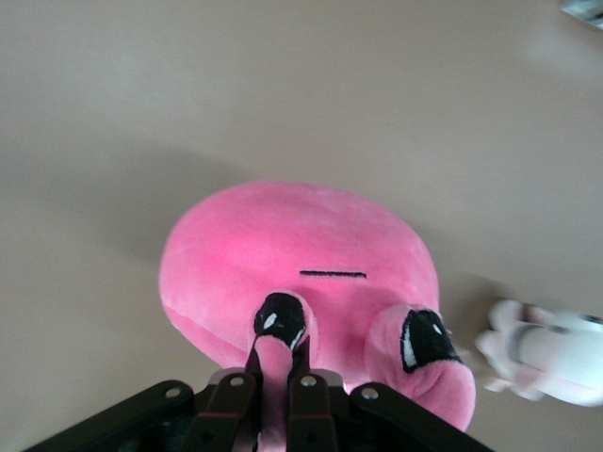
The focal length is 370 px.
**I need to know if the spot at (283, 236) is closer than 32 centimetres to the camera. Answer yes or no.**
yes

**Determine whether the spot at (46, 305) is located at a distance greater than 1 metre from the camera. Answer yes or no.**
no

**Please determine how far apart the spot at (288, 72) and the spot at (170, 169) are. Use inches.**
7.9 inches

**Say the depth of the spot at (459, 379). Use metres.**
0.144 metres

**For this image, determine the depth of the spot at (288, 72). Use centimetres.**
46.9 centimetres

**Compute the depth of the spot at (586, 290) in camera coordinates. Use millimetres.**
577 millimetres

